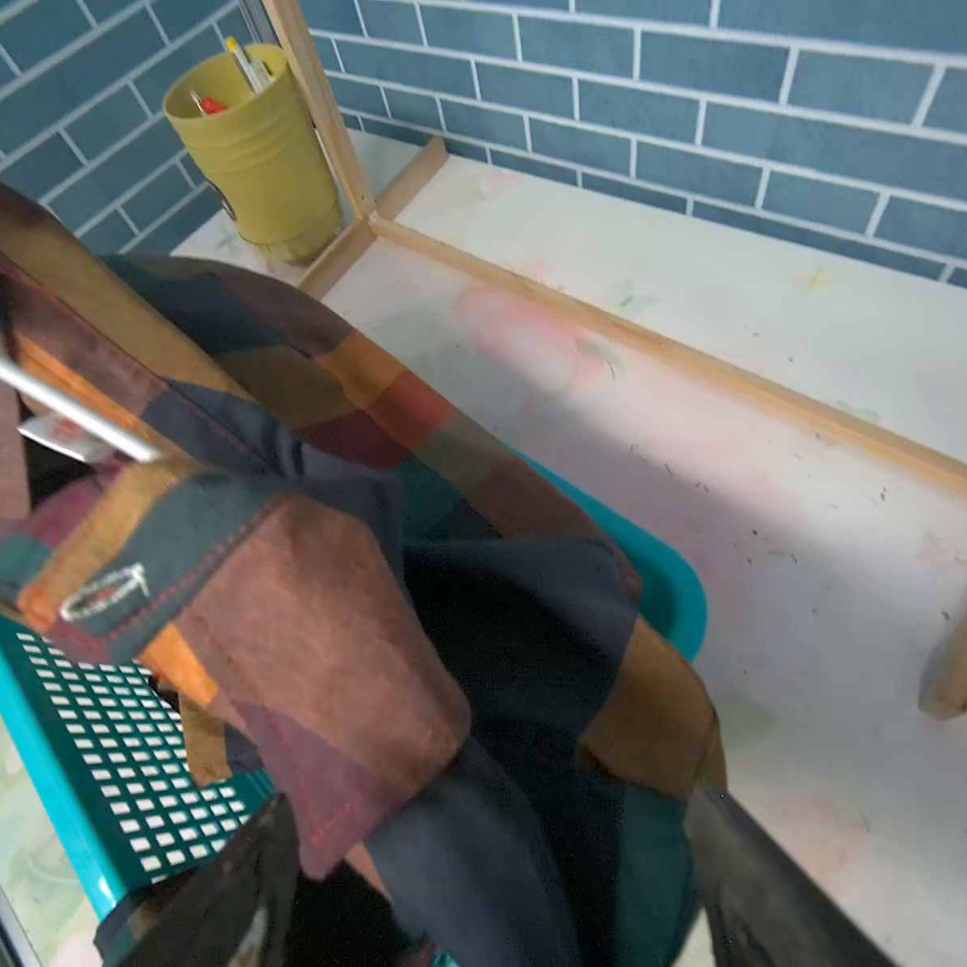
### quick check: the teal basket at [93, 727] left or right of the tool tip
left

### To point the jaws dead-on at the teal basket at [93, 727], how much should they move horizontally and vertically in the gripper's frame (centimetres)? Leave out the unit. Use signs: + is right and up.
(-20.9, -14.2)

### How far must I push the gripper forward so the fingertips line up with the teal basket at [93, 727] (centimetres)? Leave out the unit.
14.5

